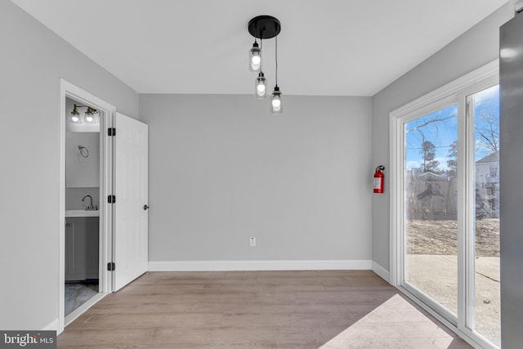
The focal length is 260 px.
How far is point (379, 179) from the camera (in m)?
3.458
